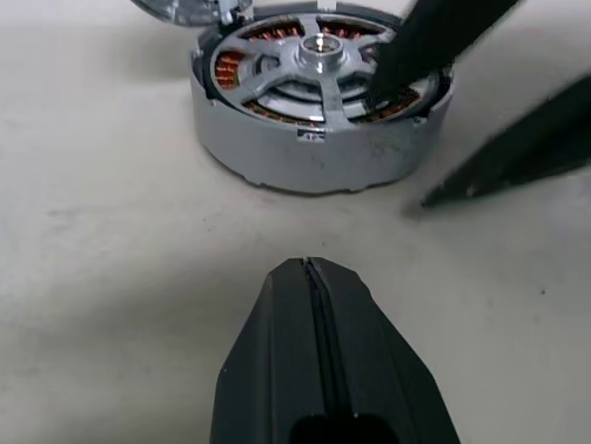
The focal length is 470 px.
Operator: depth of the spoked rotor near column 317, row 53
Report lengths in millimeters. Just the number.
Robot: 170
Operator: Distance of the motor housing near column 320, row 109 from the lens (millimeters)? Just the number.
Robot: 155
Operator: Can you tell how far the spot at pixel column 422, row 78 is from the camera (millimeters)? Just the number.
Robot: 139
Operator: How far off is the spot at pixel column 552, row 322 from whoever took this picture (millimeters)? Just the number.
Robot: 129
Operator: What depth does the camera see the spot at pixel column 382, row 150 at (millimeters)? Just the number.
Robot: 147
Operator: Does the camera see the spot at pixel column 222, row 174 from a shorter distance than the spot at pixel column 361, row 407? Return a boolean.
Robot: false
